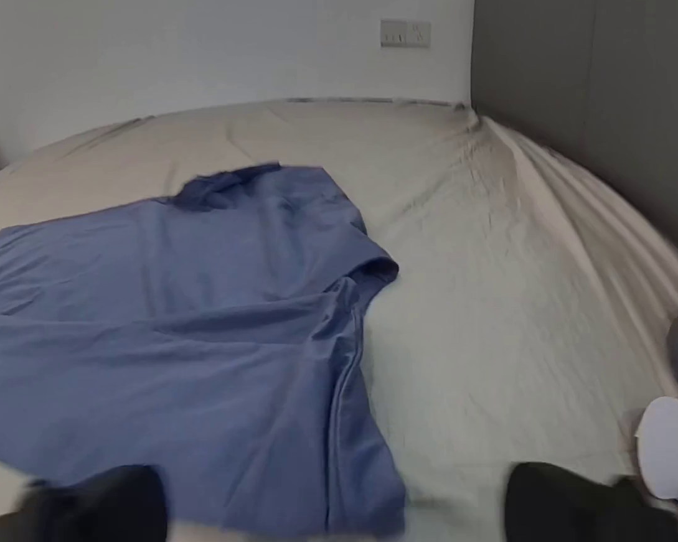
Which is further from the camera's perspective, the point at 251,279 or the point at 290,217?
the point at 290,217

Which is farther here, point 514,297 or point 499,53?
point 499,53

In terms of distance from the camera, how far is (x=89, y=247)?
37.3 centimetres

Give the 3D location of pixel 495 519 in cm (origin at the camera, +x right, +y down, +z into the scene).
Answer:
(8.0, 12.2, 13.5)

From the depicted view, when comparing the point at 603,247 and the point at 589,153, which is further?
the point at 589,153

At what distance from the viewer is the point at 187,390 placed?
0.207 metres

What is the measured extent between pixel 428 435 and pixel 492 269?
18.3cm

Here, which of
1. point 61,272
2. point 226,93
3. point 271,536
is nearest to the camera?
point 271,536

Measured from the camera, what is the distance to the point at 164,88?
3.800 feet

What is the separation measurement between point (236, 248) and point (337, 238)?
0.331 feet

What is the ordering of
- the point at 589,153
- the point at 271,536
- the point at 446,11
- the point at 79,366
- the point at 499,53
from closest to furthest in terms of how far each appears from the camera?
the point at 271,536 < the point at 79,366 < the point at 589,153 < the point at 499,53 < the point at 446,11

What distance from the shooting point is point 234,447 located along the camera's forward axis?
0.172 m

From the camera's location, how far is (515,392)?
0.197m

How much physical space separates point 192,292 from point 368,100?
1083mm

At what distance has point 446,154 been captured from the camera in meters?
0.597

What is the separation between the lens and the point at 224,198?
431mm

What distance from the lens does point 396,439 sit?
7.00 inches

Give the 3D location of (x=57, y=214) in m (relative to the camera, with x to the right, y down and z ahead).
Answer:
(-0.485, -0.111, 0.484)

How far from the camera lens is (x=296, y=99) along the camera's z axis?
3.895 ft

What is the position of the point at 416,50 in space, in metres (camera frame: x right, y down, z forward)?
(0.271, -0.791, 1.096)

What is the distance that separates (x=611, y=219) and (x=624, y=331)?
24.6 centimetres

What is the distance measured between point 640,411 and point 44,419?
424 mm

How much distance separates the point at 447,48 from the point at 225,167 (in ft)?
3.263
